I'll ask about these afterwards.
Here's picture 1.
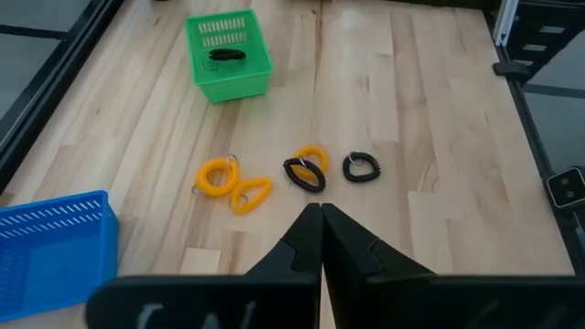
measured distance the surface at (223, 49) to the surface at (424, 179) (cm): 37.7
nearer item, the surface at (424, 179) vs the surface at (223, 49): surface at (424, 179)
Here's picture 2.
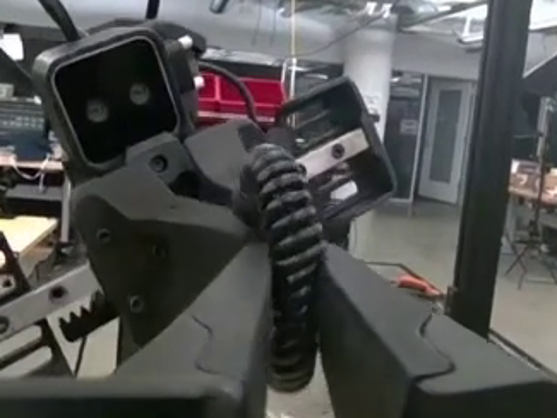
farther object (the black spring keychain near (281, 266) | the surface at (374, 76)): surface at (374, 76)
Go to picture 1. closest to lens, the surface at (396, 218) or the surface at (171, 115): surface at (396, 218)
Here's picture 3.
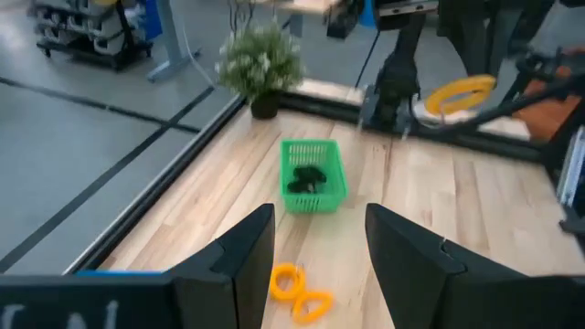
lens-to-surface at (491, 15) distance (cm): 23.2
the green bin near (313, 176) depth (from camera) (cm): 57.9
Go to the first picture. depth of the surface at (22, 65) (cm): 160.1
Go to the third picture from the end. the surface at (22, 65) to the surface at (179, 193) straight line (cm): 189.5
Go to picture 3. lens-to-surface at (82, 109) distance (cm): 221.1
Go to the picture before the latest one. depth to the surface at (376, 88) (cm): 502.4
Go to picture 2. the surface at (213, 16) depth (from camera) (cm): 484.1
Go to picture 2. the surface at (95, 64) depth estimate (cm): 19.9
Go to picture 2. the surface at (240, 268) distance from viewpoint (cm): 9.3
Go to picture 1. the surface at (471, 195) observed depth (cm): 40.3
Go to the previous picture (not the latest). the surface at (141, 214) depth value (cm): 16.6
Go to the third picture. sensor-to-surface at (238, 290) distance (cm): 6.1
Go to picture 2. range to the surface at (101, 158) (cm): 20.7
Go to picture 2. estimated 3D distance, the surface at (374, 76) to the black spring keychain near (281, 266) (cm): 513.9
